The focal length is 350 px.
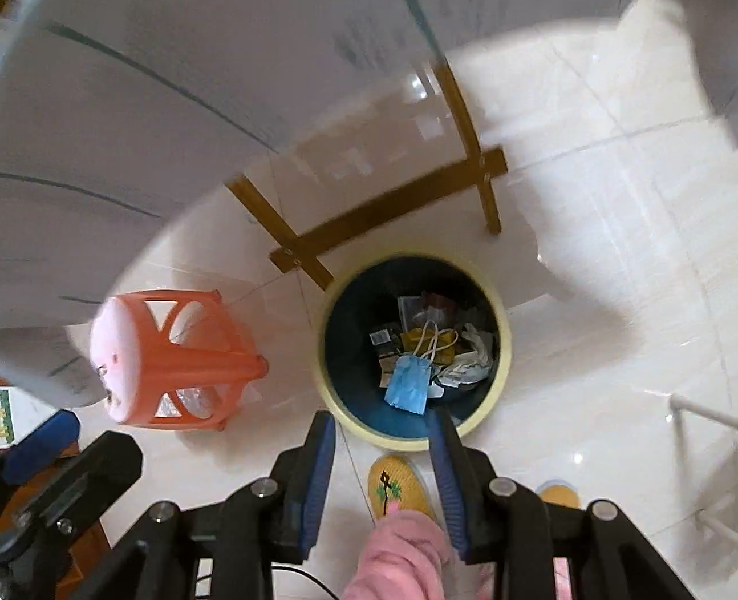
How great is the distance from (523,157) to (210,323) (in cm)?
77.7

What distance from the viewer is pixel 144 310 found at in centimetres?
54.6

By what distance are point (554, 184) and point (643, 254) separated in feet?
0.688

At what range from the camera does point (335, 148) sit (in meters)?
0.758

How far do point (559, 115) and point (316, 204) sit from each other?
0.562 metres

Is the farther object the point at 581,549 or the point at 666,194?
the point at 666,194

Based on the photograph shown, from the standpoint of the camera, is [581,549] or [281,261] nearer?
[581,549]

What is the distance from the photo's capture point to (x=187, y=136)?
12.7cm

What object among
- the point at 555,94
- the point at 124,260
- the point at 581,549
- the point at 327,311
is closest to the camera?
the point at 581,549

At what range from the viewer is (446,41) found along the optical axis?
12.1 centimetres

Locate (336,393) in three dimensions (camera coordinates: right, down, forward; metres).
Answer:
(-0.040, 0.111, 0.406)

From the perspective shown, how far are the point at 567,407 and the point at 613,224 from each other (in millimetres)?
337

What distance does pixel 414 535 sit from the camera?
0.429 meters

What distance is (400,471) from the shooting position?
1.792ft

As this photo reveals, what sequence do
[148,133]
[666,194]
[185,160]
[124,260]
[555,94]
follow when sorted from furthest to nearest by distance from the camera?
[555,94] > [666,194] > [124,260] > [185,160] > [148,133]

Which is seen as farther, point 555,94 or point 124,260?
point 555,94

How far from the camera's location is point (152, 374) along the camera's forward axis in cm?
49.8

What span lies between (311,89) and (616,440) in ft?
2.091

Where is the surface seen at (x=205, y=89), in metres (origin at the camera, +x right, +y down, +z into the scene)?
(-0.064, -0.084, 0.108)

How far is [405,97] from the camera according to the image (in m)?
0.718

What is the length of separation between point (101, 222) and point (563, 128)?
2.437 feet

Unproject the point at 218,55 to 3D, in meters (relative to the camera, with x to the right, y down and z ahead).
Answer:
(-0.055, -0.090, 0.096)

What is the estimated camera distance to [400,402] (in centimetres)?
46.7
